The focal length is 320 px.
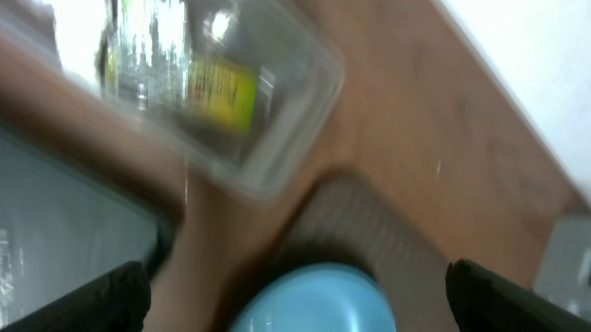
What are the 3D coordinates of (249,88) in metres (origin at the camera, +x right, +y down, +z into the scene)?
(-0.047, -0.078, 0.325)

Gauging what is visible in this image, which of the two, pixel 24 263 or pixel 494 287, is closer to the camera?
pixel 494 287

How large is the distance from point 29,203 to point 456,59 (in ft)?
1.772

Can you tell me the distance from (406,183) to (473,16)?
271 millimetres

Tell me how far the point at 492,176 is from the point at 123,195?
521 mm

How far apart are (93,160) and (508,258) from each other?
23.78 inches

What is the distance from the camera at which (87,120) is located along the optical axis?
26.9 cm

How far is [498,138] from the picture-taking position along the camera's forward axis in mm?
525

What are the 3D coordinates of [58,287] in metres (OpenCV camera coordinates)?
(-0.189, 0.097, 0.256)

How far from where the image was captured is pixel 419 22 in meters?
0.449

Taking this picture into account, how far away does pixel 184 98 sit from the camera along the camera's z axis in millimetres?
291

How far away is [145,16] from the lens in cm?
26.1

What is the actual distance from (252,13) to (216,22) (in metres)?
0.042

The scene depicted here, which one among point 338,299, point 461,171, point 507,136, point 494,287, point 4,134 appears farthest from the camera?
point 507,136

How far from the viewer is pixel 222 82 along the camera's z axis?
0.311 metres

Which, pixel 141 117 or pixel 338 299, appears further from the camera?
pixel 338 299

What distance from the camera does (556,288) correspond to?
526 mm

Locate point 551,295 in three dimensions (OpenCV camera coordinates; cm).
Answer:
(42.1, 21.3, 52.5)

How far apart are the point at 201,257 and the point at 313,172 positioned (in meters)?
0.148

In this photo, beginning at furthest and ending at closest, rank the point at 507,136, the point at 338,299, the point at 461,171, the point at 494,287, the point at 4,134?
1. the point at 507,136
2. the point at 461,171
3. the point at 338,299
4. the point at 4,134
5. the point at 494,287

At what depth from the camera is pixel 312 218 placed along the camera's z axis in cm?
35.9

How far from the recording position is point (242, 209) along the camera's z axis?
32.8cm

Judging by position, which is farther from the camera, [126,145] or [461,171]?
[461,171]
